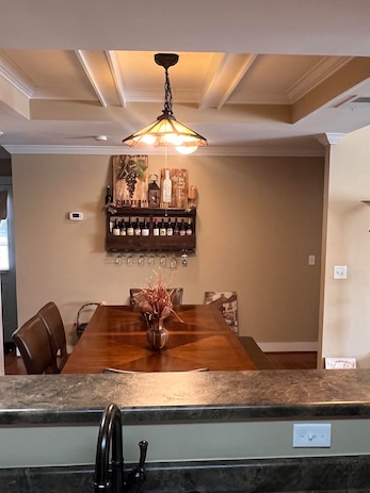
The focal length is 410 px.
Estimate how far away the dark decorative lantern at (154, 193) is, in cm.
461.3
